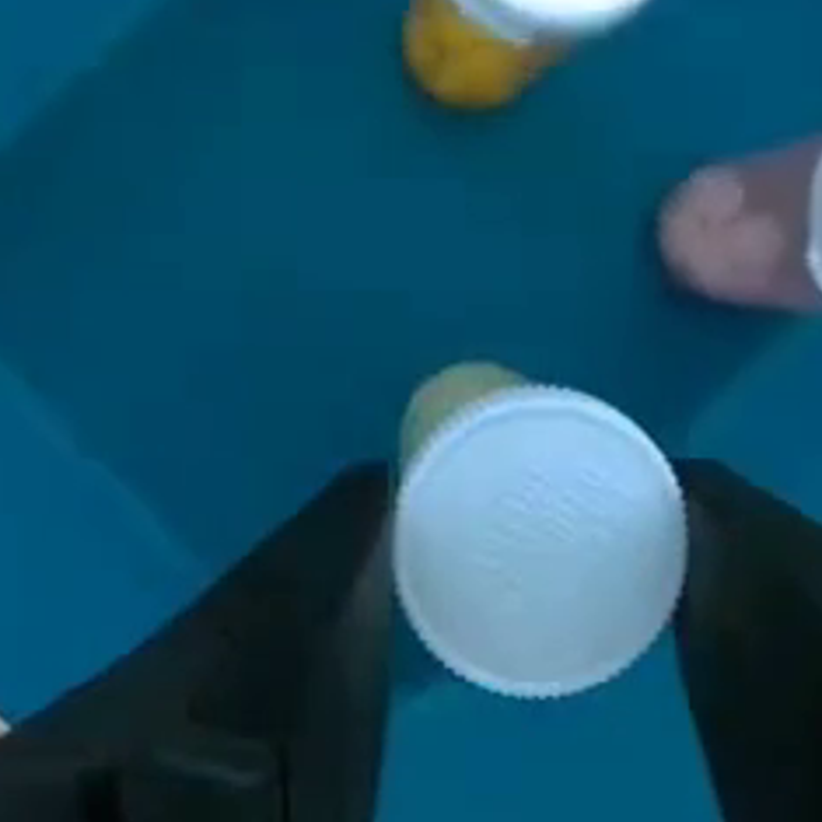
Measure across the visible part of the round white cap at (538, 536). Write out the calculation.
Physical span: about 2.6 cm
Opposite edges: (538, 390), (538, 694)
Apparent span = 694 - 390 = 304 px
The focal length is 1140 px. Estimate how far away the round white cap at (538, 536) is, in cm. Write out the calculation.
Distance from the camera = focal length * physical span / apparent span = 1140 * 2.6 / 304 = 9.8 cm
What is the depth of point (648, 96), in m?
0.180
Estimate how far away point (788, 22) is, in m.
0.183
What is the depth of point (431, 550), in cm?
9.8
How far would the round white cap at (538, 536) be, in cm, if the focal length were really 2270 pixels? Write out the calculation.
Distance from the camera = focal length * physical span / apparent span = 2270 * 2.6 / 304 = 19.4 cm
